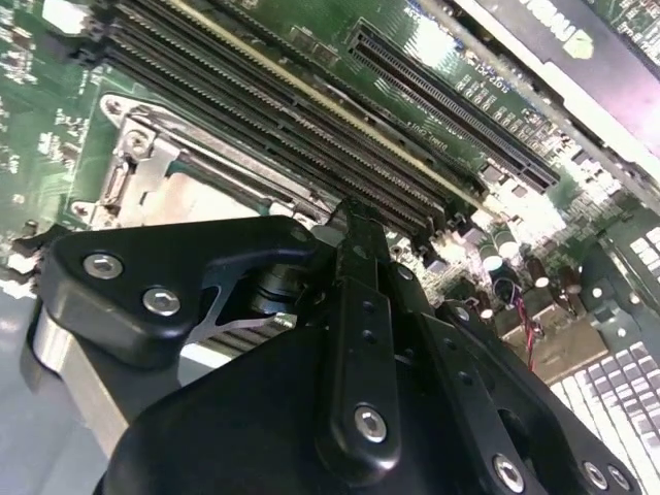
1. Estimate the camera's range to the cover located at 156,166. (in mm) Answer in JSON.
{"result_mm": 154}
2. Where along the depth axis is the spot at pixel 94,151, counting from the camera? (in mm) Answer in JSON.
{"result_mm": 159}
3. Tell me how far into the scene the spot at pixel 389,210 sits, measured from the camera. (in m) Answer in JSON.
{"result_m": 0.173}
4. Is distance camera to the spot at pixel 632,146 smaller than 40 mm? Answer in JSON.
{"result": false}
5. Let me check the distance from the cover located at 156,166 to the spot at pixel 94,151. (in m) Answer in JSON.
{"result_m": 0.028}
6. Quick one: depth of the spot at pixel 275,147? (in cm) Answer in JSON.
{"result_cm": 15.1}
